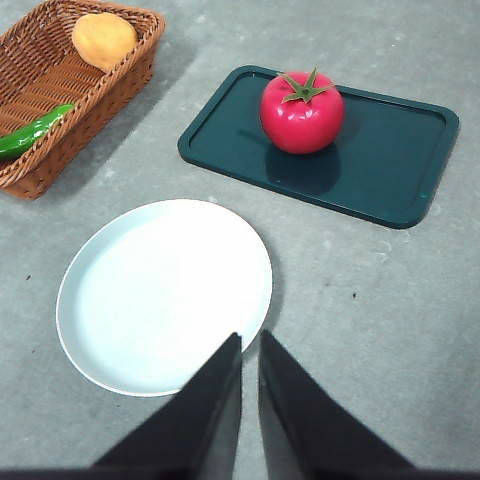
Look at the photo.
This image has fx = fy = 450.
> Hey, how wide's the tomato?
3.2 inches.
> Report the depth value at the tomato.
16.6 inches.
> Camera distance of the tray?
17.1 inches.
